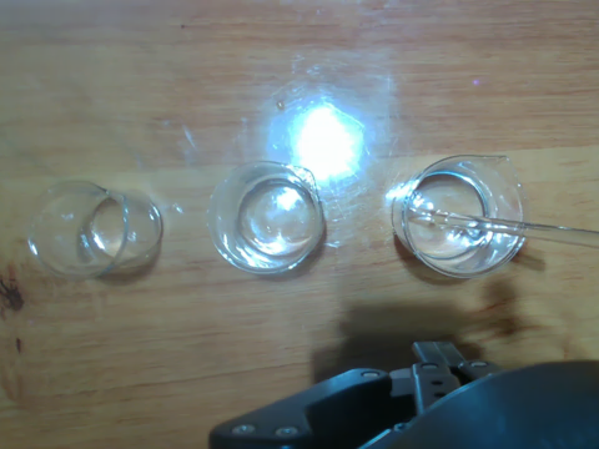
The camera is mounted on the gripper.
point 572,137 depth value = 48cm
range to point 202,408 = 50cm
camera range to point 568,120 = 48cm
